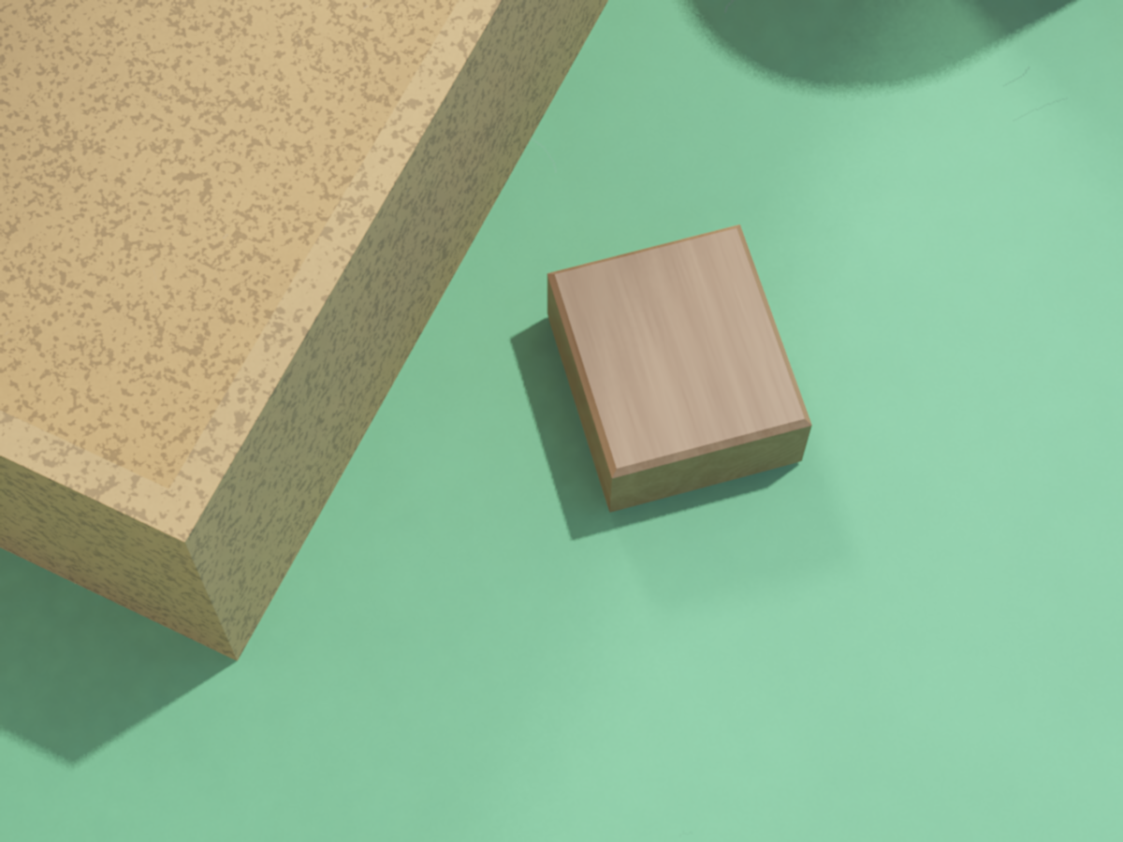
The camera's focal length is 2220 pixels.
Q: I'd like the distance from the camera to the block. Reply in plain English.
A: The block has a depth from the camera of 18.8 inches.
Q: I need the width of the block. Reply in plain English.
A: The block is approximately 1.8 inches in width.
